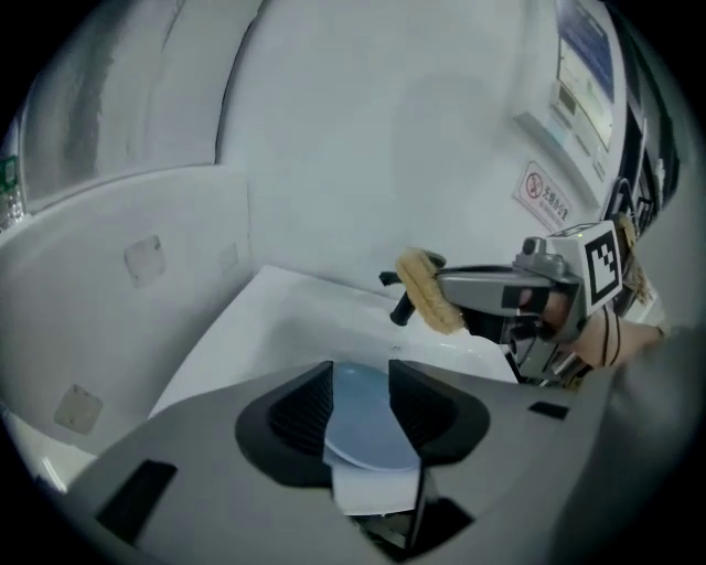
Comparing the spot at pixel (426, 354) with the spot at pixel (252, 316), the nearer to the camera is the spot at pixel (252, 316).
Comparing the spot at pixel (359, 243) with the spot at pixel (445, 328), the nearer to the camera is the spot at pixel (445, 328).
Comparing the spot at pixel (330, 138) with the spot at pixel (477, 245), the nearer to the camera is the spot at pixel (330, 138).
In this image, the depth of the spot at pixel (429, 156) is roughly 0.26 meters.
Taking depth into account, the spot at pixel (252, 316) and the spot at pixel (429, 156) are 0.45 meters apart.
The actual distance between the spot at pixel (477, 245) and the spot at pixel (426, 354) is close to 0.29 meters.
